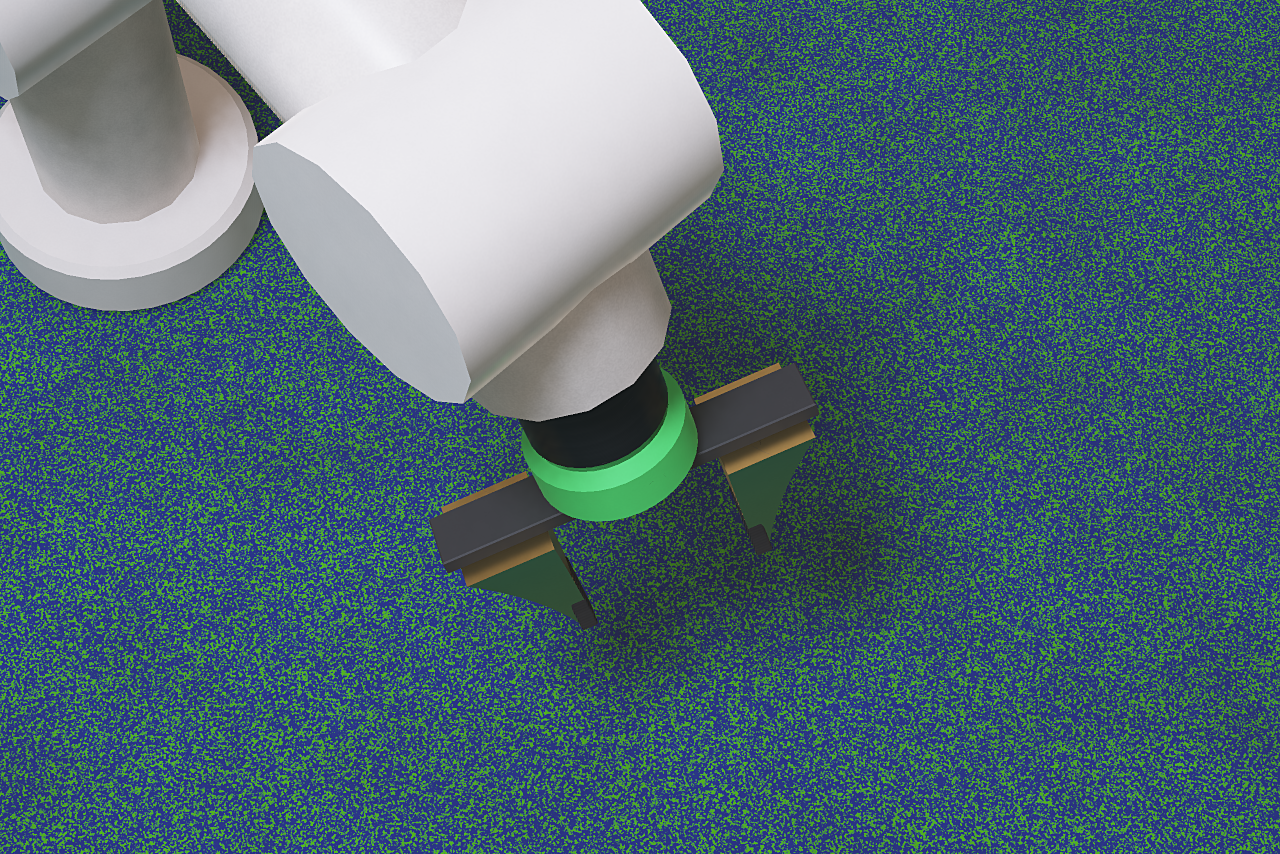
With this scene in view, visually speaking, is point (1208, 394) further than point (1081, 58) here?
No

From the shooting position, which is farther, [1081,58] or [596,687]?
[1081,58]

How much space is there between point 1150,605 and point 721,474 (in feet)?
0.611

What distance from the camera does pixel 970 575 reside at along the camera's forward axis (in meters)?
0.962

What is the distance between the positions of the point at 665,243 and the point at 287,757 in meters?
0.284

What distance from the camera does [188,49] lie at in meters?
1.069

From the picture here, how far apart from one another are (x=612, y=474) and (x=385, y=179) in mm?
156

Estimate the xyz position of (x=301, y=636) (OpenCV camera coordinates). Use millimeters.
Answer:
(-138, 85, 942)

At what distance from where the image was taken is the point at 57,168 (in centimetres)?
95.4

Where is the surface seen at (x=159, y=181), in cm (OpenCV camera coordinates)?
(-20.2, -10.3, 97.2)

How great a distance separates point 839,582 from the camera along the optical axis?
959mm

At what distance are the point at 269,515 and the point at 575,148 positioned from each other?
1.262 feet

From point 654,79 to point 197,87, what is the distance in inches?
17.15

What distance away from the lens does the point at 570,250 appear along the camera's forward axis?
632 millimetres

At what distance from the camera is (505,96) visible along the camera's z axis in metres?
0.621

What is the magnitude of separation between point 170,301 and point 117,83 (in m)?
0.128

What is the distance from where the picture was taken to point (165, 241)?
0.983 metres

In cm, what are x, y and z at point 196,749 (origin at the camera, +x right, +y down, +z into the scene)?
(-17.6, 12.8, 91.9)

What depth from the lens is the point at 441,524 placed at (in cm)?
76.6

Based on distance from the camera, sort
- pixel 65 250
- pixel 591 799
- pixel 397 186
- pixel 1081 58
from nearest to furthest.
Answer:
pixel 397 186 < pixel 591 799 < pixel 65 250 < pixel 1081 58

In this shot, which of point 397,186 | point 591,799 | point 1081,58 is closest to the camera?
point 397,186

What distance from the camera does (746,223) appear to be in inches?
40.77
